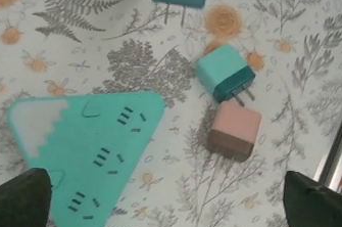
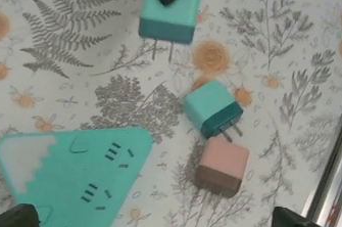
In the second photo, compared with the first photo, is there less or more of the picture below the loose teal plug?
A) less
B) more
A

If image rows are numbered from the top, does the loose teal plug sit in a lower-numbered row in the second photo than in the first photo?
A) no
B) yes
A

